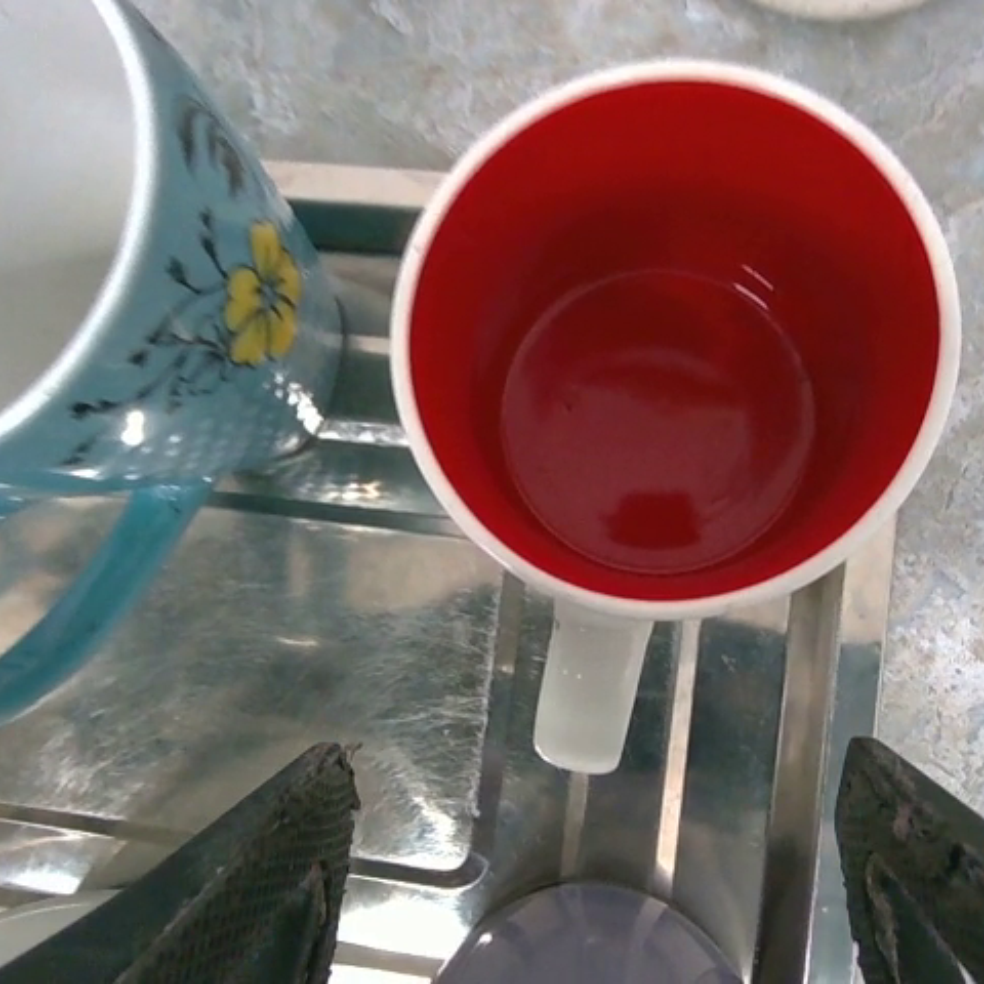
Hey, how wide's the red cup seen at <675, 339>? No need to be exact. Answer in a sentence.
Answer: My estimate is 8cm.
Determine the distance from the blue flowered cup seen at <101, 308> to the red cup seen at <675, 339>. No need to be exact. Answer in a sentence.
Answer: That's roughly 12cm.
Camera-to-red cup seen at <675, 339> range? No need to be exact. Answer in a sentence.
Answer: I'd say 19cm.
Calculate the distance from the greyish cup seen at <572, 954> to the tray seen at <388, 677>. No need to be exact. Tell me briefly.
Answer: Just about 8cm.
